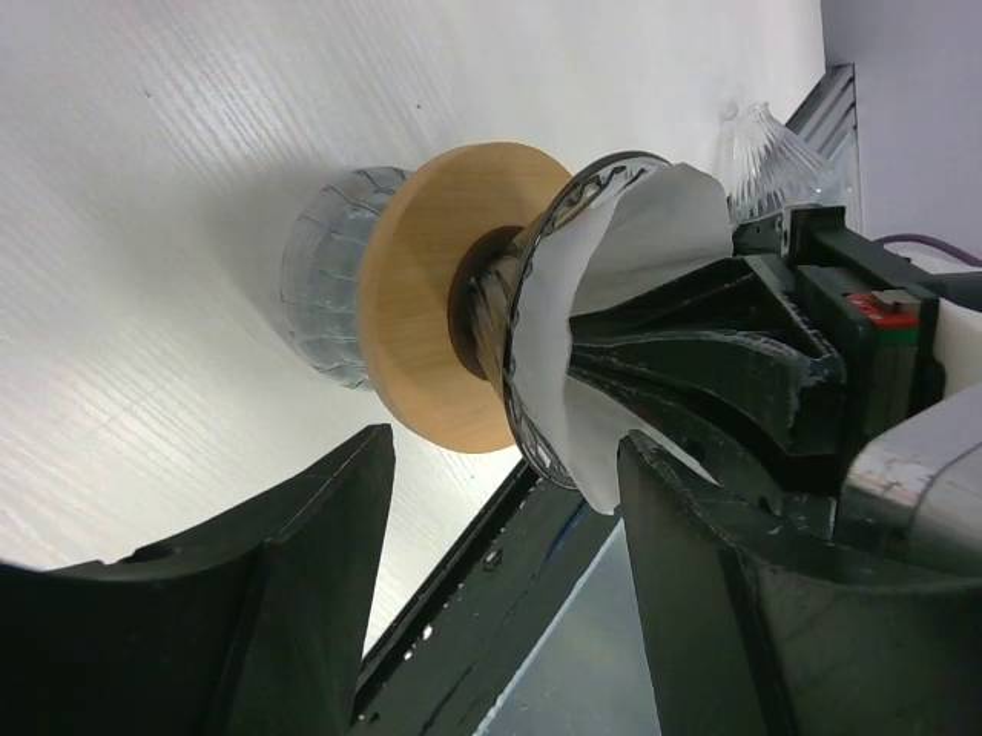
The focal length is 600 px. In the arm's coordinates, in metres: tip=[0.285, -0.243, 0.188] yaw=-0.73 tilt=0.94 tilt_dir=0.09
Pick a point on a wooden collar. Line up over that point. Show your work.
Wooden collar: at (418, 290)
Spot straight below the gripper: (249, 348)
Gap right in the picture ~ 0.019 m
Gap up in the picture ~ 0.032 m
Picture right, in the arm's axes = (cos(yaw), sin(yaw)) = (cos(-0.73), sin(-0.73)) = (0.745, -0.667)
Picture up, in the arm's axes = (-sin(yaw), cos(yaw)) = (0.667, 0.745)
Move = gap right * picture right + gap up * picture up = 0.019 * (0.745, -0.667) + 0.032 * (0.667, 0.745) = (0.035, 0.011) m
New position = tip + move = (0.285, -0.243) + (0.035, 0.011) = (0.320, -0.232) m
Length of the move = sqrt(0.035**2 + 0.011**2) = 0.037 m
Lined up already (within 0.02 m)? 0.037 >= 0.02, so no
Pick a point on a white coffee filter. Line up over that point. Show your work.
White coffee filter: at (652, 230)
Spot straight below the gripper: (249, 348)
Gap right in the picture ~ 0.078 m
Gap up in the picture ~ 0.051 m
Picture right, in the arm's axes = (cos(yaw), sin(yaw)) = (cos(-0.73), sin(-0.73)) = (0.745, -0.667)
Picture up, in the arm's axes = (-sin(yaw), cos(yaw)) = (0.667, 0.745)
Move = gap right * picture right + gap up * picture up = 0.078 * (0.745, -0.667) + 0.051 * (0.667, 0.745) = (0.092, -0.014) m
New position = tip + move = (0.285, -0.243) + (0.092, -0.014) = (0.377, -0.257) m
Length of the move = sqrt(0.092**2 + (-0.014)**2) = 0.093 m
Lined up already (within 0.02 m)? 0.093 >= 0.02, so no
